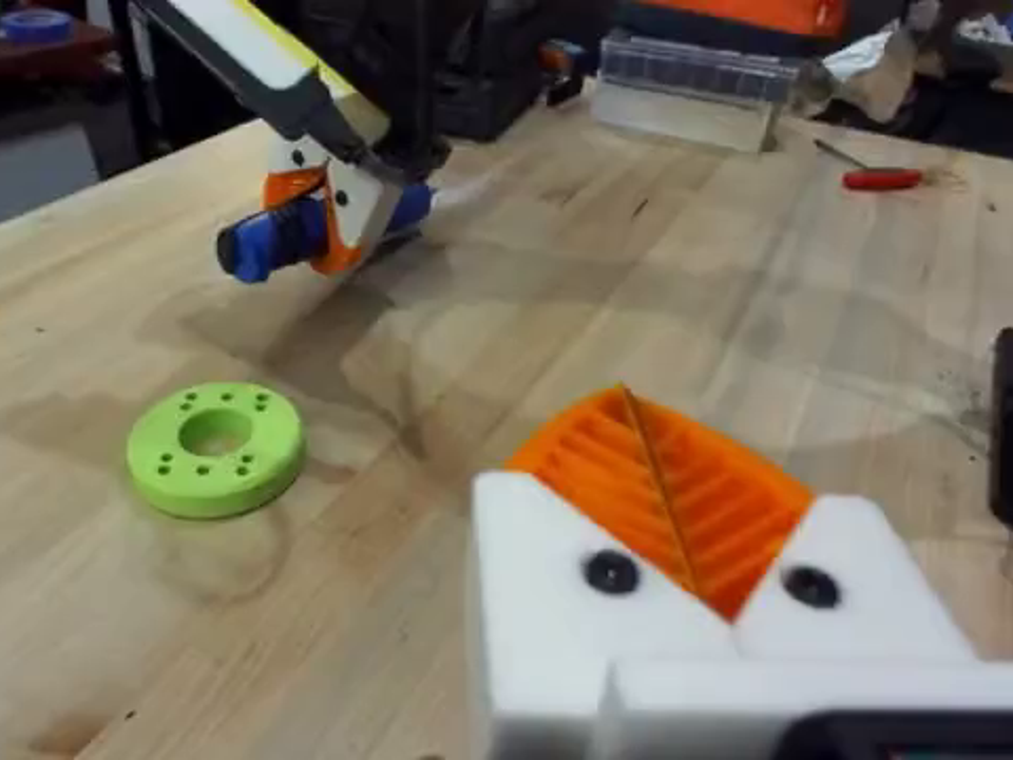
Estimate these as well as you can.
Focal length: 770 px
Input: Let me know whether the lime-green disc seen at [218, 440] exceeds 1.4 inches in width. Reply YES or NO.
Output: YES.
Input: Check which of the screwdriver seen at [870, 178] and the lime-green disc seen at [218, 440] is farther from the camera.
Output: screwdriver
